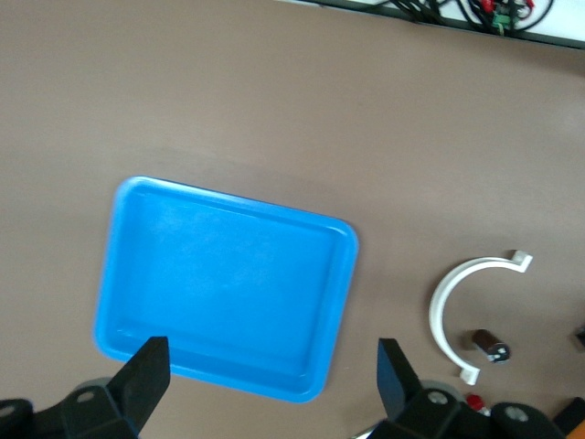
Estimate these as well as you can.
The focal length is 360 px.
The point at 444,403 — depth, in centimetres?
Roughly 10.1 cm.
What's the 3D distance the point at 132,281 to the point at 82,130, in centimetres?
Roughly 22.6 cm.
Can you estimate how far the point at 444,403 is from the point at 127,33, in centimetres?
Roughly 56.4 cm.
At what distance from the camera does the point at 472,320 appear, in centimetres?
Roughly 50.4 cm.
Measure the straight-line distance from the point at 472,267 to the point at 426,29. I need it in centimetres.
Roughly 32.4 cm.
i need the depth for the point at 472,267
I need it in centimetres.
Roughly 47.3 cm.
What is the depth value of the point at 132,281, in centimetres?
Roughly 51.5 cm.
